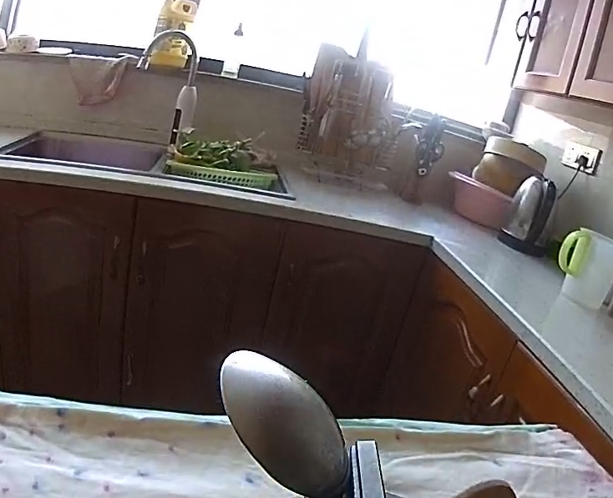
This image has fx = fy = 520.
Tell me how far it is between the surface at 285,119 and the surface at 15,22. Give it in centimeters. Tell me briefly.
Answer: A string stretched from the surface at 285,119 to the surface at 15,22 would measure 111.1 centimeters.
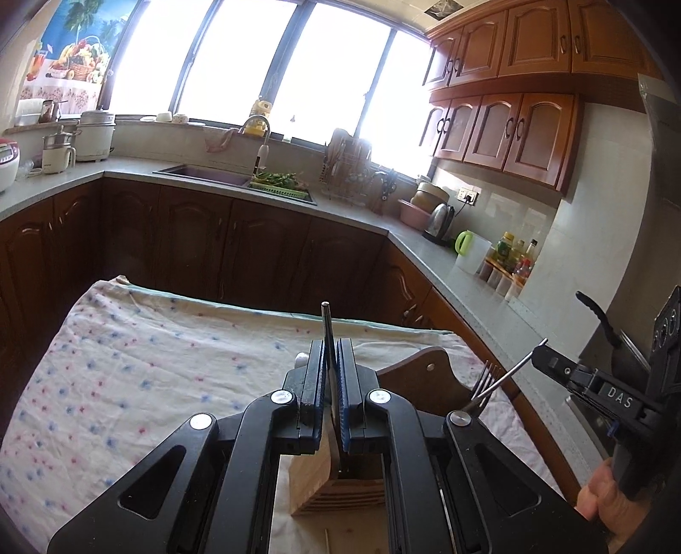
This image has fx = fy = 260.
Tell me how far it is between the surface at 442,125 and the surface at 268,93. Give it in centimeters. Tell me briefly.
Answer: A string stretched from the surface at 442,125 to the surface at 268,93 would measure 113.1 centimeters.
